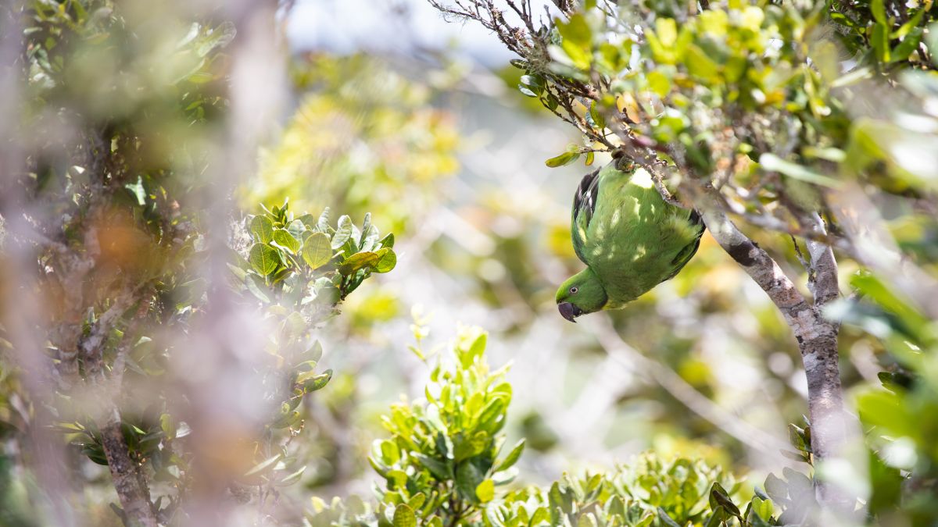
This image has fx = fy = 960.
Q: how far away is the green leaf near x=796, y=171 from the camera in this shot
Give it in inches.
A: 29.9
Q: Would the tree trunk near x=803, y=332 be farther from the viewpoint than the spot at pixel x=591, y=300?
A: no
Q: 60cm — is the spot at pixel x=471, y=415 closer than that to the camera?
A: no
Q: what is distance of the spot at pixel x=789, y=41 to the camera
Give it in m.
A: 0.816
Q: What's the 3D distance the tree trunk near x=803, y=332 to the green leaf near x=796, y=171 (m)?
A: 0.289
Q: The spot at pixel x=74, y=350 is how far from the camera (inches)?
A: 39.1
